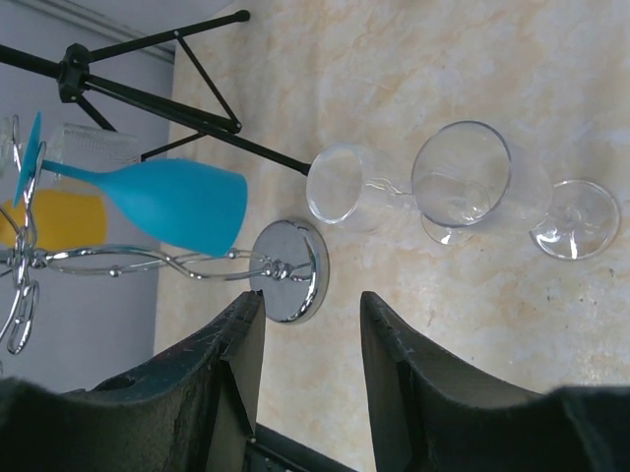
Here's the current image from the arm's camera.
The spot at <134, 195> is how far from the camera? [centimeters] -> 34.4
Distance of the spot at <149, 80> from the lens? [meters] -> 0.930
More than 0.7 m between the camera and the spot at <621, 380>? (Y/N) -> N
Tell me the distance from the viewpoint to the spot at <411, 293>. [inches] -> 18.0
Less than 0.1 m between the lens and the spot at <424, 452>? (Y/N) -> Y
